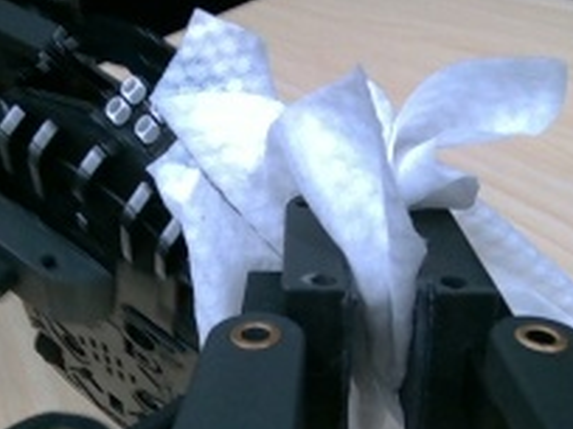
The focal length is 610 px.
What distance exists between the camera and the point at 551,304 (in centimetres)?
9.9

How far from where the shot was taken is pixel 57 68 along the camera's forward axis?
14.9cm

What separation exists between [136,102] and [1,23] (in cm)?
4.1

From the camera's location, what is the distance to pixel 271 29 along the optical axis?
0.527 meters

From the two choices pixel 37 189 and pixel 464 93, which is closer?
pixel 464 93

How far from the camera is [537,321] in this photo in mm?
70

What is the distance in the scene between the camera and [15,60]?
0.154 meters

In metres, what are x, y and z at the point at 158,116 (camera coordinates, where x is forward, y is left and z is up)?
(0.137, 0.029, 0.022)

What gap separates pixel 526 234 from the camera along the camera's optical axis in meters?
0.275

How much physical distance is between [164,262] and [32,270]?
2.6 centimetres

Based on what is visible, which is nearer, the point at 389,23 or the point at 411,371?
the point at 411,371

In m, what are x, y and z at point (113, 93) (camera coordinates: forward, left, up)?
(0.143, 0.041, 0.028)

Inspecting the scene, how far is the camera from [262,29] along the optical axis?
53.0 centimetres

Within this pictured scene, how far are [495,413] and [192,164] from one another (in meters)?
0.067

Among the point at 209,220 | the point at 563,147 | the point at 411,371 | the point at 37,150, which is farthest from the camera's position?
the point at 563,147

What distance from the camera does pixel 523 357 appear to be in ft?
0.208

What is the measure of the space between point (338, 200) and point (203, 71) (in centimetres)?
6.7
